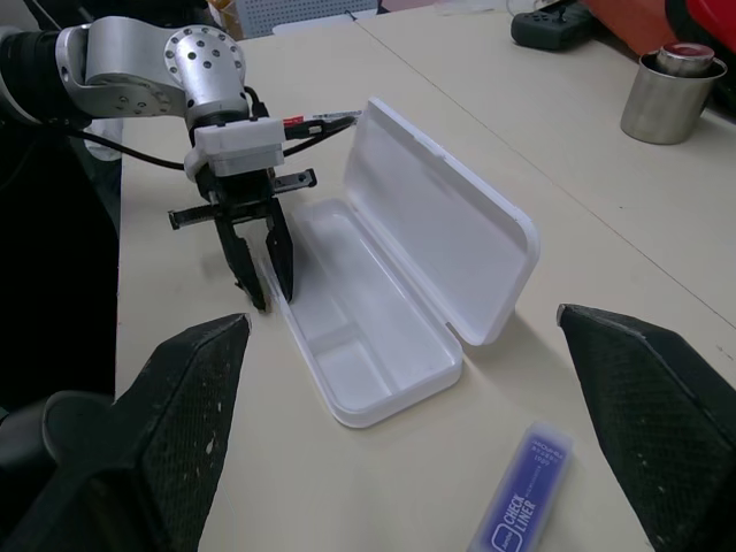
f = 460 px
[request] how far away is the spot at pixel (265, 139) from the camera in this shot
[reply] About 25.9 cm
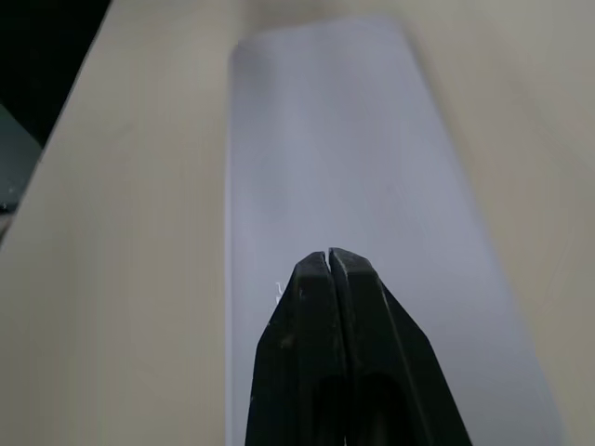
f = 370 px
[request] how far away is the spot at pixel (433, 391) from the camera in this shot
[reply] About 5.8 cm
